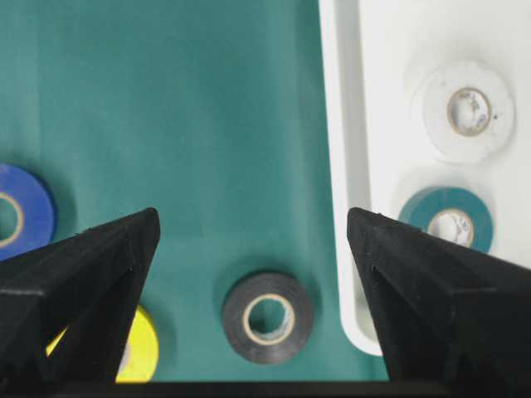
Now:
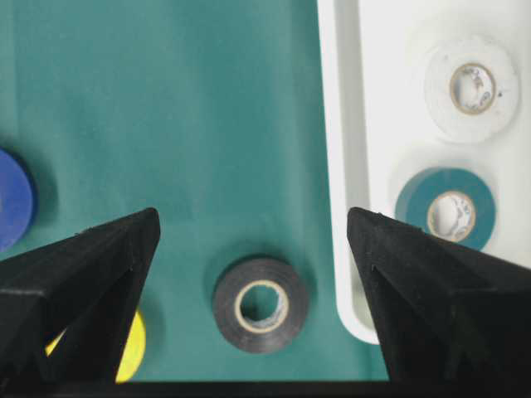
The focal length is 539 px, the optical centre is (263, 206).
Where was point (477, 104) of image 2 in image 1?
[474, 126]
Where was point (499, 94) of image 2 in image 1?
[495, 117]
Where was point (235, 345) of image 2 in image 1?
[243, 357]
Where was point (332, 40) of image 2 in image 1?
[334, 67]
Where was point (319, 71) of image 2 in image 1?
[322, 96]
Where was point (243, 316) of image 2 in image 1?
[251, 329]
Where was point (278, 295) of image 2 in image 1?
[285, 308]
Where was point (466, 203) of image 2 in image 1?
[465, 220]
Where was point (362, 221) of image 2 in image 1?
on the gripper
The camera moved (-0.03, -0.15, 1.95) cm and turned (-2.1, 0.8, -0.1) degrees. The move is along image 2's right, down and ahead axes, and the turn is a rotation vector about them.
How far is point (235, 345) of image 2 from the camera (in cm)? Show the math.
Same point in image 1: (243, 357)
Lens distortion: small
With the camera's turn undone = (243, 357) rotated by (2.1, -0.8, 0.1) degrees = (235, 336)
Shift in y = 336 − 345 = -9 px, too small to triangulate
Estimated depth ≈ 36.6 cm
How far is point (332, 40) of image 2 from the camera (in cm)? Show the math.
Same point in image 1: (334, 67)
Lens distortion: small
With the camera's turn undone = (334, 67) rotated by (2.1, -0.8, 0.1) degrees = (327, 46)
Shift in y = 46 − 40 = 6 px, too small to triangulate
Estimated depth ≈ 34.0 cm
